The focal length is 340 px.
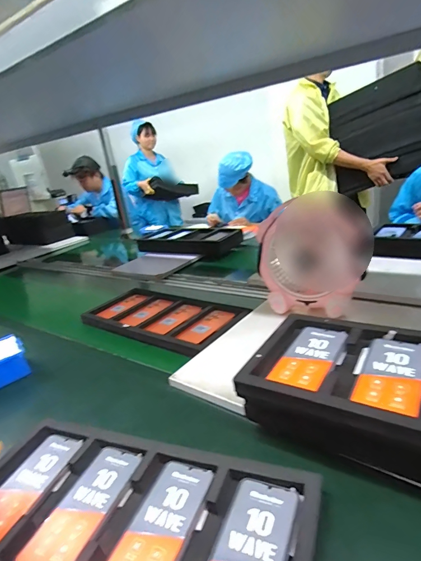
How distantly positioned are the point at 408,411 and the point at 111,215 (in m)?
2.421

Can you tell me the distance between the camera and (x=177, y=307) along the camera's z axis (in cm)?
102.3

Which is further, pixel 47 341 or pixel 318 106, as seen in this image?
pixel 318 106

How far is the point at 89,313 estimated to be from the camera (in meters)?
1.035

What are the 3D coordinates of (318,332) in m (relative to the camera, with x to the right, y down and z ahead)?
(0.187, 0.090, 0.585)

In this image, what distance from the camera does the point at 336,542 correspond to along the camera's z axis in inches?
14.94

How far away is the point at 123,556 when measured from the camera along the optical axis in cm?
38.7

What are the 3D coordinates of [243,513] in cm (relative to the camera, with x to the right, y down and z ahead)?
(4.0, 28.0, 40.4)

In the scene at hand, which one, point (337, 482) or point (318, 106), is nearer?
point (337, 482)

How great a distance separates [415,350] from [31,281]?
5.777ft

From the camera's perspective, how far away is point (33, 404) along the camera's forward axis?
730mm

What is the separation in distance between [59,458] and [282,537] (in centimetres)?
35.7

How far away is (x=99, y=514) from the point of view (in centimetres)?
44.2

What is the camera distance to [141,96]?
1472 mm

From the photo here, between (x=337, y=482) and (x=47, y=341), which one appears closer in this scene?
(x=337, y=482)

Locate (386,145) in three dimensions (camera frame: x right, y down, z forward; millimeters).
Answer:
(950, -726, 1831)

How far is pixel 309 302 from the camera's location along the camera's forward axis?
0.823 metres

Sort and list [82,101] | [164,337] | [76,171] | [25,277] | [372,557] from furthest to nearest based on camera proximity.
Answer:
[76,171]
[25,277]
[82,101]
[164,337]
[372,557]

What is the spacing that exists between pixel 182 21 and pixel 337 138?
111.4 centimetres

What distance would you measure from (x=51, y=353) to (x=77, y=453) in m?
0.423

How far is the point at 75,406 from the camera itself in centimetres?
69.9

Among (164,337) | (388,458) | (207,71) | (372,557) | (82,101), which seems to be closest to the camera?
(372,557)

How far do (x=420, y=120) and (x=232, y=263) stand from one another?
3.957ft
